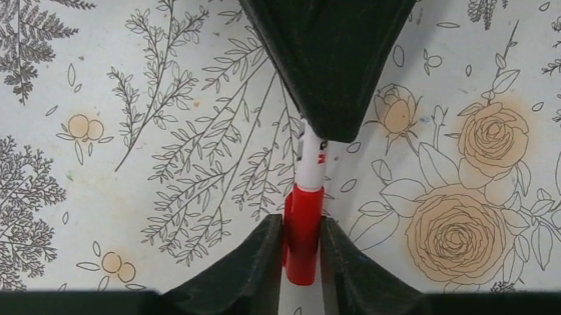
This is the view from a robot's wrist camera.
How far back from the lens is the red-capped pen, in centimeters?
Around 13.7 cm
